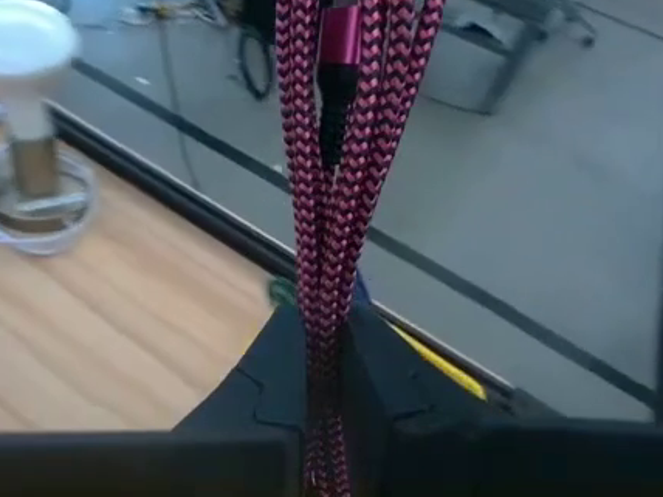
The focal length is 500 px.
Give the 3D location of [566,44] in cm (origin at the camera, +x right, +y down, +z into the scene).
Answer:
(150.0, -132.6, 343.3)

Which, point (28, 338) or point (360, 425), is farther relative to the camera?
point (28, 338)

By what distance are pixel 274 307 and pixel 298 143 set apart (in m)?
0.363

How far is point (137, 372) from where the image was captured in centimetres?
36.7

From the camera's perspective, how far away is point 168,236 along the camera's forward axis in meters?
0.461

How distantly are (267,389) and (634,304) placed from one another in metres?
2.160

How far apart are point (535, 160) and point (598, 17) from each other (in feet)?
7.111

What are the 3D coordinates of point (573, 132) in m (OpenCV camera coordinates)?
(1.200, -0.585, 2.676)

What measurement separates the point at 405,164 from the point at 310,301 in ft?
6.840

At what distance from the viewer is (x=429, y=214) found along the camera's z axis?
1.961 meters

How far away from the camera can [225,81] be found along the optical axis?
7.210 ft

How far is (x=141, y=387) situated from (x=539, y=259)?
6.023 feet

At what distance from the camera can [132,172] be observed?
1.590ft

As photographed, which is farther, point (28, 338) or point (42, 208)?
point (42, 208)

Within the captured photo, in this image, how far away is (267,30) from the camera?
228.6cm

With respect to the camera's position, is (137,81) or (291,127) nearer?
(291,127)

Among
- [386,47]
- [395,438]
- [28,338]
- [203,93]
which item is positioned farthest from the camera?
[203,93]

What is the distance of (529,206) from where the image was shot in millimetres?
2156

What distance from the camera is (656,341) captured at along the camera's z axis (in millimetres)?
1839

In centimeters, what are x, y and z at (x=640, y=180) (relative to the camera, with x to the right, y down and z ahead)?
(142.5, -32.0, 253.0)

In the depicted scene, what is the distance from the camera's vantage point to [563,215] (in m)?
2.176

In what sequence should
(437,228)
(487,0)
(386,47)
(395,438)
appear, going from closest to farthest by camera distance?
1. (395,438)
2. (386,47)
3. (437,228)
4. (487,0)

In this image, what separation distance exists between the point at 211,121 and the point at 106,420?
1794mm
